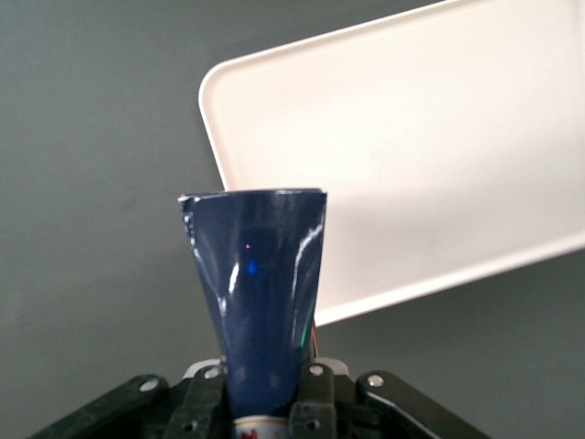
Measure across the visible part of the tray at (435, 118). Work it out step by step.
Physical size ≈ 25.5 cm
Edges: (382, 20), (457, 283)
Size in the image = √((457 - 382)² + (283 - 20)²) = 273 px
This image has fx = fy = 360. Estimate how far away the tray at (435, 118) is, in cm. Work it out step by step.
Distance from the camera = focal length × physical size / size in the image = 360 × 25.5 / 273 = 33.6 cm
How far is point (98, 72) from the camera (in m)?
0.30
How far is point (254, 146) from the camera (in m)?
0.32
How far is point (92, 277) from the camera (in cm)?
32.8
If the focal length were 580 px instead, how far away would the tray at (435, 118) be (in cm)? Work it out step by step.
Distance from the camera = focal length × physical size / size in the image = 580 × 25.5 / 273 = 54.2 cm
